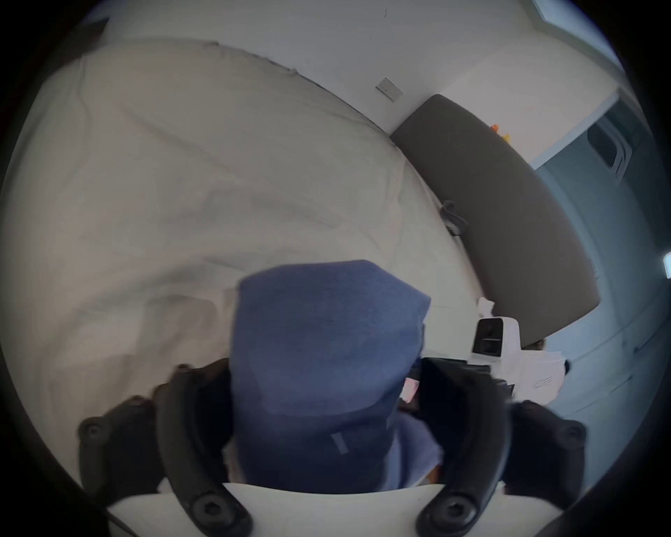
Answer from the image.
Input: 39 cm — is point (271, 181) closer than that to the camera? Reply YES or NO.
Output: YES
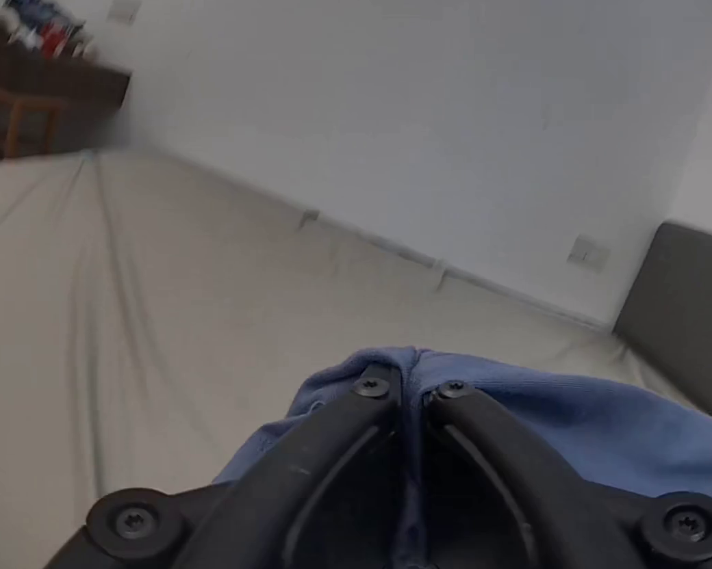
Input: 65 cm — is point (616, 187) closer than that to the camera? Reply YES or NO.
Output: NO
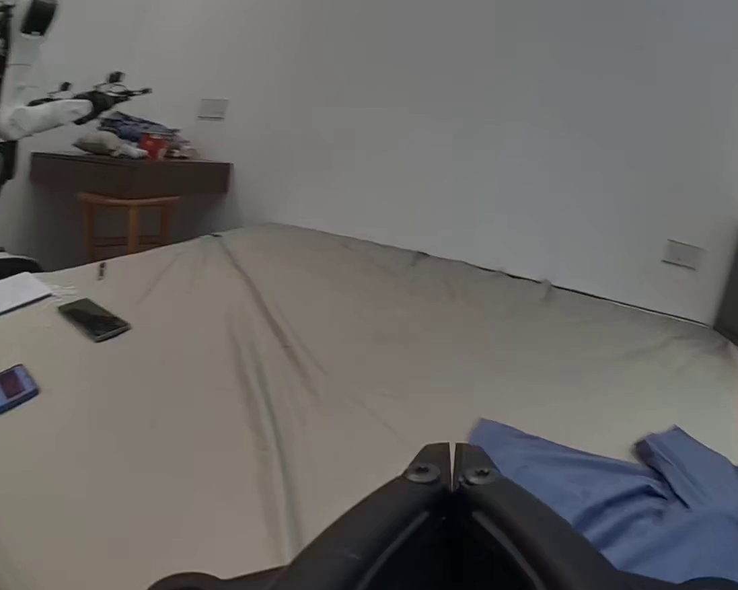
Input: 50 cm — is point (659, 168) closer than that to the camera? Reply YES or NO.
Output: NO
